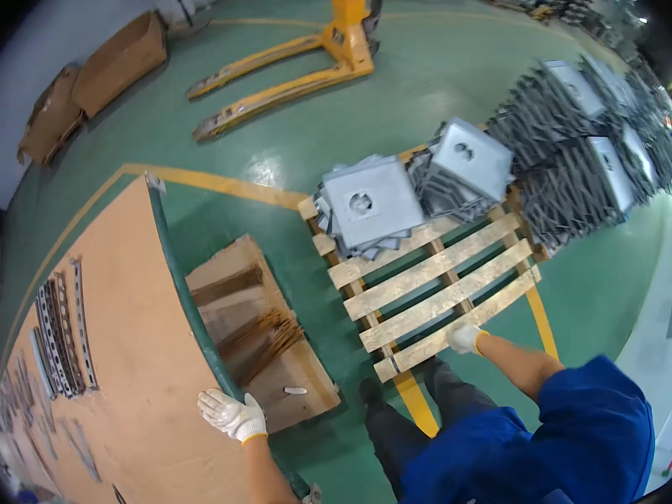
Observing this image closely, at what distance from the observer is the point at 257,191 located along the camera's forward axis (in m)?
1.330

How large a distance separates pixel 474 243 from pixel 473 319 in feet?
1.218

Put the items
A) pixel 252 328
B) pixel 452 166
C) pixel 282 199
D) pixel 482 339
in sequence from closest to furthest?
pixel 482 339 < pixel 452 166 < pixel 252 328 < pixel 282 199

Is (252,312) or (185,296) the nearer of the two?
(185,296)

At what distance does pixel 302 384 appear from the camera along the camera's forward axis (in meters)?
1.054

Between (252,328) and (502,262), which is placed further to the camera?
(502,262)

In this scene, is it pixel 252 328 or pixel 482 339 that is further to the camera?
pixel 252 328

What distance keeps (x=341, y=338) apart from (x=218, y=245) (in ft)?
2.593

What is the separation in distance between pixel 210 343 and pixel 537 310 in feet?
5.191

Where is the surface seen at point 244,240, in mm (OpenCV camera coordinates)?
(-436, -58, 1187)

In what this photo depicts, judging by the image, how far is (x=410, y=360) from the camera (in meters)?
1.079

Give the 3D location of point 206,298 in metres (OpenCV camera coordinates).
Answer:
(-0.602, 0.208, 1.084)

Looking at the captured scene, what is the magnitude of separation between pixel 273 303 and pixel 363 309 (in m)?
0.397

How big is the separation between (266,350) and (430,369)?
72.8 cm

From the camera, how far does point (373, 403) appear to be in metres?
1.073

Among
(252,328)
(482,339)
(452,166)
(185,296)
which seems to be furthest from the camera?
(252,328)

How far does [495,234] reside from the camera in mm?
1183

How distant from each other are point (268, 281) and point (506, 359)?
98.0 cm

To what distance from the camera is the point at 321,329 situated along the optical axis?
1.190m

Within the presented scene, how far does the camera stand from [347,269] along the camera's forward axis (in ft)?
3.810

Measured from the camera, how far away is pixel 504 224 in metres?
1.195

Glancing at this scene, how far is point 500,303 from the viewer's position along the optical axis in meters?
1.091

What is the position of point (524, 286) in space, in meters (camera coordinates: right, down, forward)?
(1.025, 0.172, 1.127)
